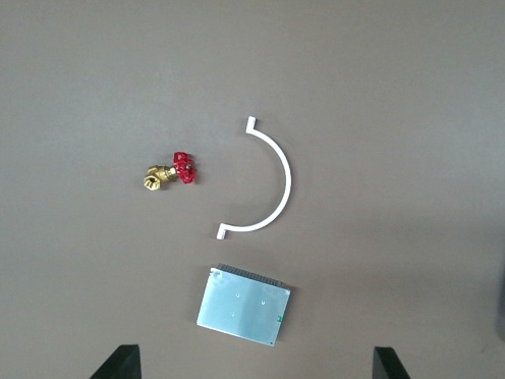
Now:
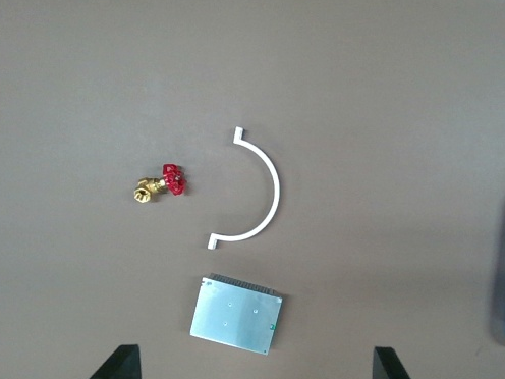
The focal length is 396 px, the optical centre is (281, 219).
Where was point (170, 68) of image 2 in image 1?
[183, 54]
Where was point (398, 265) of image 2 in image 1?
[407, 260]
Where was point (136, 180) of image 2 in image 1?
[146, 168]
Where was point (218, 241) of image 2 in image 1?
[227, 232]
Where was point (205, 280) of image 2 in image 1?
[213, 270]
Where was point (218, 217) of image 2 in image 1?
[228, 207]
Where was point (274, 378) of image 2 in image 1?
[279, 370]
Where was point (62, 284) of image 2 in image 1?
[69, 270]
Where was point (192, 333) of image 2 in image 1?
[199, 323]
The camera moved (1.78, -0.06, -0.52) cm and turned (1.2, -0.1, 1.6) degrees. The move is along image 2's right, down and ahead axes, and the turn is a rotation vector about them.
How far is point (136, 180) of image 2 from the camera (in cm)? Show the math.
Match in image 1: (146, 168)
Lens distortion: small
Corrected for the turn = (146, 168) rotated by (-1.2, 0.1, -1.6) degrees = (146, 180)
Shift in x = 146 - 136 = 10 px
Pixels from centre = 146 - 281 = -135 px
Depth = (focal length * move right - pixels from centre * move ahead) / shift = (396 * 1.78 - (-135) * (-0.52)) / 10 = (704.88 - 70.2) / 10 = 634.68 / 10 = 63.5 cm
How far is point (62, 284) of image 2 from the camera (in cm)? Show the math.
Match in image 1: (69, 270)
Lens distortion: small
Corrected for the turn = (69, 270) rotated by (-1.2, 0.1, -1.6) degrees = (71, 284)
Shift in x = 71 - 62 = 9 px, too small to triangulate
Depth ≈ 66.6 cm
